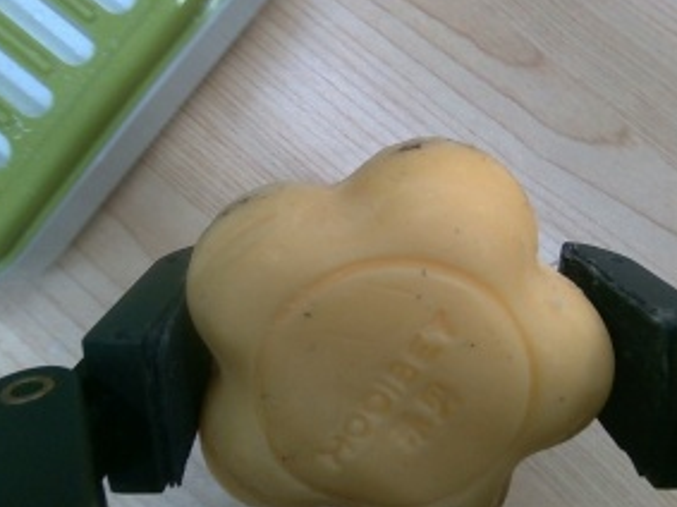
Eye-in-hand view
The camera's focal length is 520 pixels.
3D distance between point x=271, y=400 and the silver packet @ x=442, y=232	no silver packet visible
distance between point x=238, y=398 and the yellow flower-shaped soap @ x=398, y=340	1.0 in
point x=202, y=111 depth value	5.8 in
